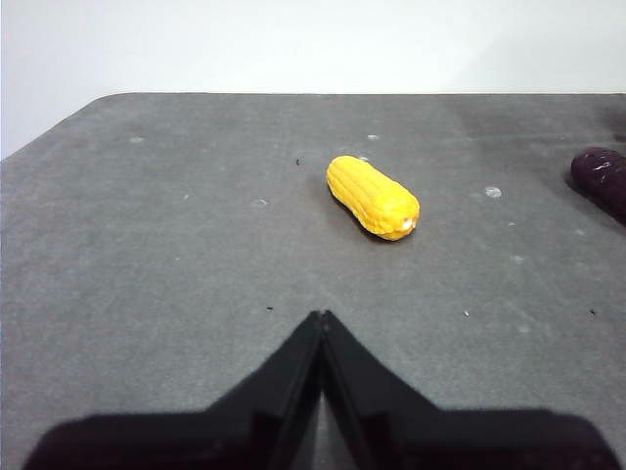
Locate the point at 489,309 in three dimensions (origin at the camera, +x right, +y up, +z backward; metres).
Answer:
(0.115, -0.051, -0.304)

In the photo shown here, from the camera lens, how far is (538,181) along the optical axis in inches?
18.31

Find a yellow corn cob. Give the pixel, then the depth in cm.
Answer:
(372,198), 36.7 cm

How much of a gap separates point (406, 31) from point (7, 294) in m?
0.621

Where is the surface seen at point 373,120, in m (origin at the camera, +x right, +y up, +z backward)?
(0.075, 0.162, -0.626)

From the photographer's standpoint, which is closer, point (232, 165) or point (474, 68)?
point (232, 165)

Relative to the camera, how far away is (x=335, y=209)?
1.380 feet

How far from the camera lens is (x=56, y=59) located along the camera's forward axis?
0.712 meters

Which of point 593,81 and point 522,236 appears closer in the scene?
point 522,236

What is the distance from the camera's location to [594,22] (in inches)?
26.41

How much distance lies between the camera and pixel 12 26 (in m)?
0.681

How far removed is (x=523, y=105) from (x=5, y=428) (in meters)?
0.713

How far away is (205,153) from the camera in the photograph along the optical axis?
21.03 inches

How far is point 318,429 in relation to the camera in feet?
0.762

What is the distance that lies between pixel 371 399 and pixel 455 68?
0.729 m

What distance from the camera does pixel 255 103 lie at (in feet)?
2.281

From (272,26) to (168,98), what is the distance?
200 millimetres

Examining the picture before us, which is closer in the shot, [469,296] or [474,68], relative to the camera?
[469,296]
